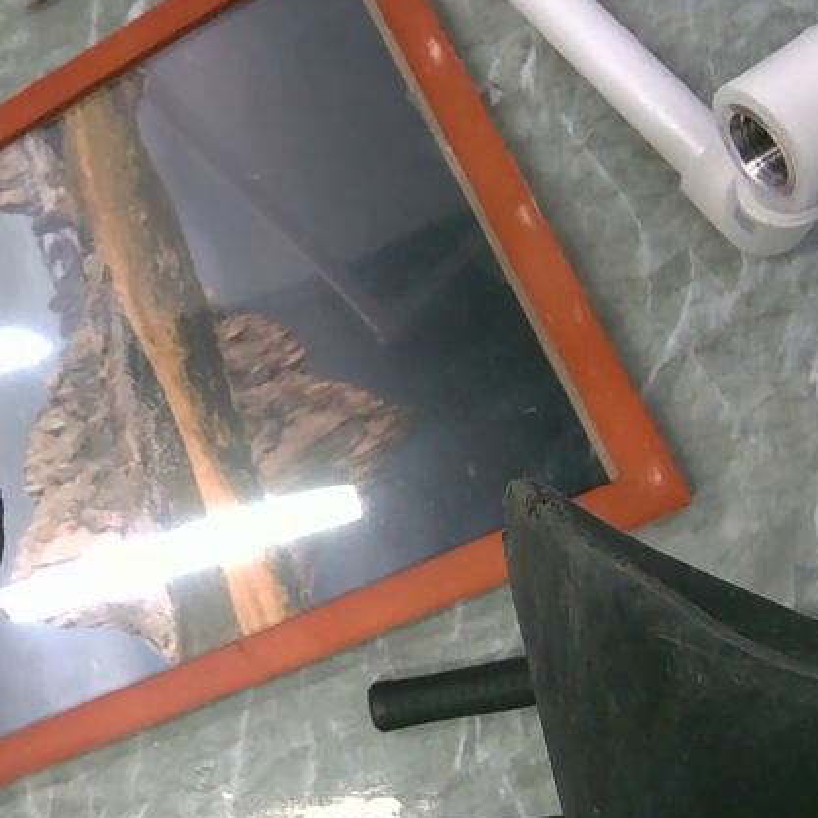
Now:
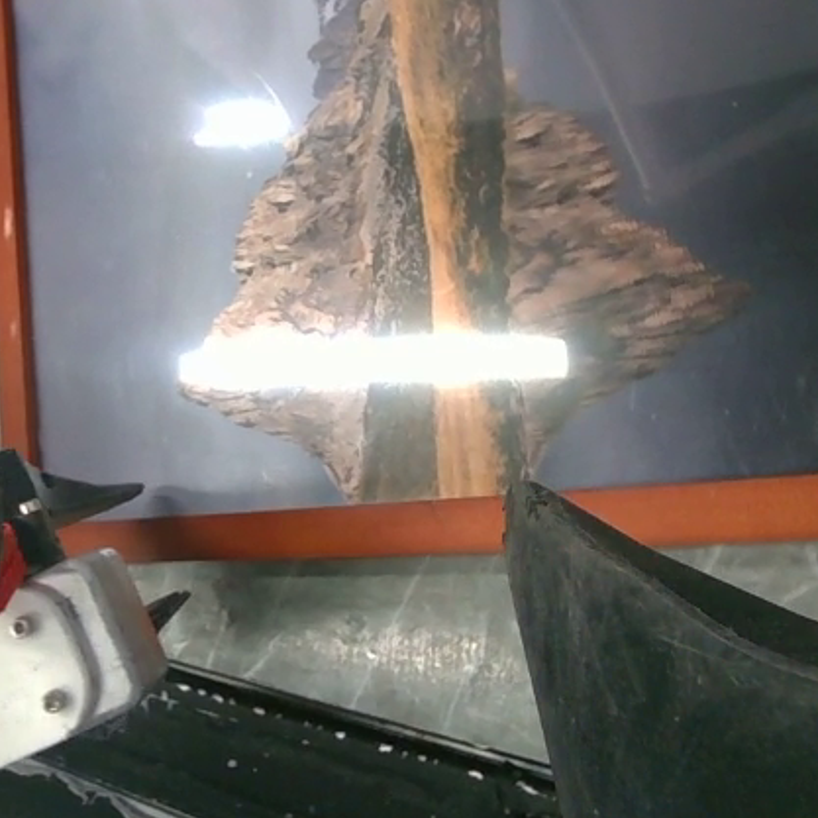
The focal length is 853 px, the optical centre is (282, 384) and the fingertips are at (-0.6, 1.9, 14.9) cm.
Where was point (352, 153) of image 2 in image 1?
[103, 377]
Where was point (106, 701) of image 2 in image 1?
out of view
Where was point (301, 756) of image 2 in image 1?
out of view
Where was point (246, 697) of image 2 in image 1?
out of view
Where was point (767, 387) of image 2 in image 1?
[450, 478]
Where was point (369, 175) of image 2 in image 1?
[121, 391]
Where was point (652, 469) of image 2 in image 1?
[394, 561]
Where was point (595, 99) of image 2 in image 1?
[275, 299]
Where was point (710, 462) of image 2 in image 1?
[431, 543]
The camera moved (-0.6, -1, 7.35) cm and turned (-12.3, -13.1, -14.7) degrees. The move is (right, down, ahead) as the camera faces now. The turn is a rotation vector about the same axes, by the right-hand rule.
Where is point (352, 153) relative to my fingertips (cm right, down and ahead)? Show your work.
In image 1: (103, 377)
Lens distortion: small
With the camera's turn undone = (103, 377) rotated by (12.3, 13.1, 14.7) degrees = (328, 173)
Parallax in x = 328 - 352 = -24 px
Pixels from centre = 328 - 282 = 46 px
Depth = (focal length * move right - pixels from centre * move ahead) / parallax = (853 * (-0.6) - 46 * 7.35) / (-24) = (-511.8 - 338.1) / (-24) = -849.9 / (-24) = 35.4 cm
Right of the camera = (x - centre x) * depth / focal length = (352 - 282) * 35.4 / 853 = 2.9 cm
Down from the camera = (y - centre y) * depth / focal length = (153 - 384) * 35.4 / 853 = -9.6 cm
Offset = (right, down, depth) - fingertips = (2.9, -9.6, 35.4) - (-0.6, 1.9, 14.9) = (3.5, -11.5, 20.5) cm
If I closed now, would that point be between the fingertips? no
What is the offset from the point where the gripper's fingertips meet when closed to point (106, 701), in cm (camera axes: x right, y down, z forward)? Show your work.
In image 1: out of view, so can't triangulate
Depth by eye ≈ 21.5 cm
Right of the camera = (x - centre x) * depth / focal length = (106 - 282) * 21.5 / 853 = -4.4 cm
Down from the camera = (y - centre y) * depth / focal length = (701 - 384) * 21.5 / 853 = 8.0 cm
Offset = (right, down, depth) - fingertips = (-4.4, 8.0, 21.5) - (-0.6, 1.9, 14.9) = (-3.8, 6.1, 6.6) cm
If I closed now, would that point be between the fingertips? no
